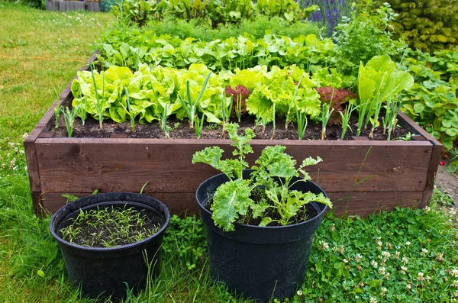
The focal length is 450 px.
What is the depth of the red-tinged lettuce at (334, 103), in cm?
284.8
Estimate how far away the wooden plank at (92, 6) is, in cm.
1005.5
